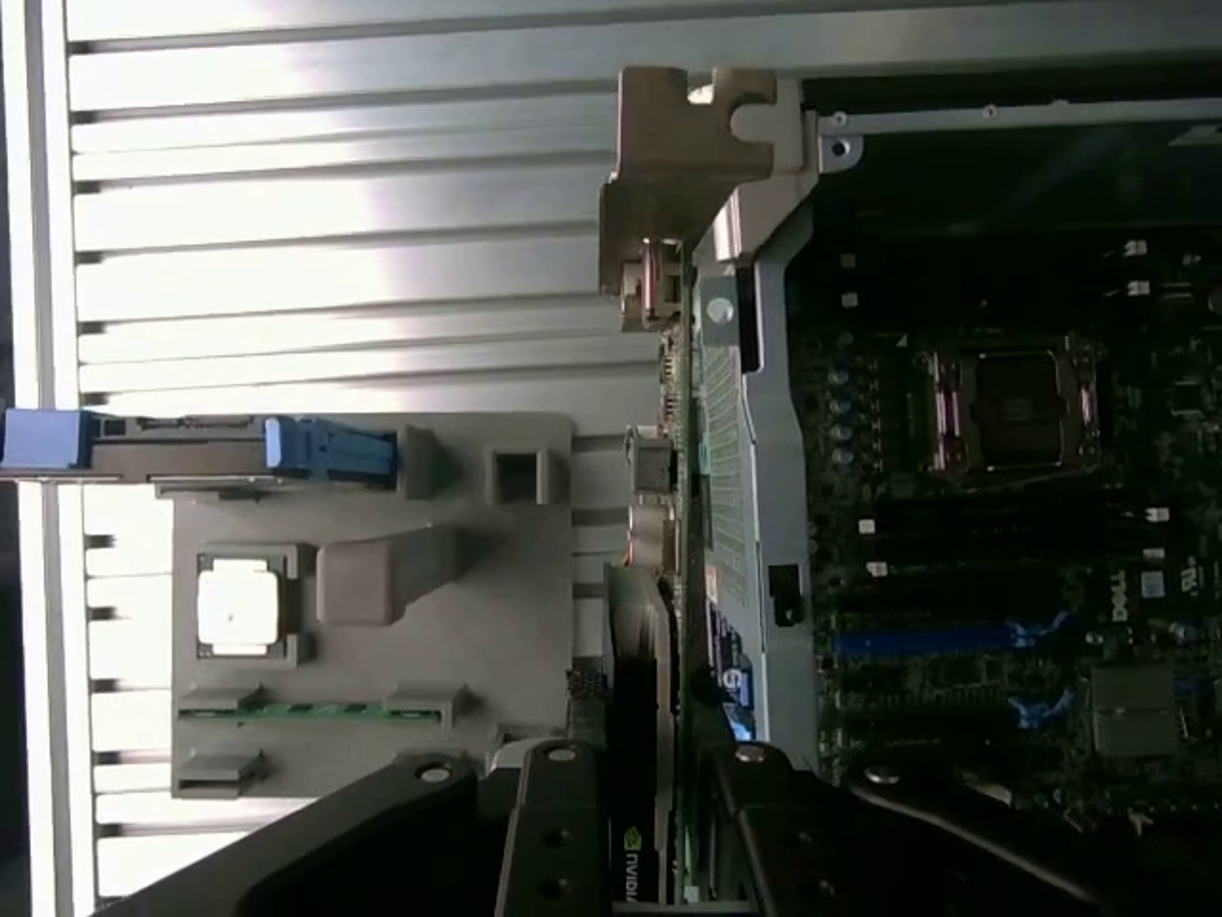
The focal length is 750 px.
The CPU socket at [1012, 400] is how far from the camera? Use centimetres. Roughly 38.8cm.
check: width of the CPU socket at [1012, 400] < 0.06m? No.
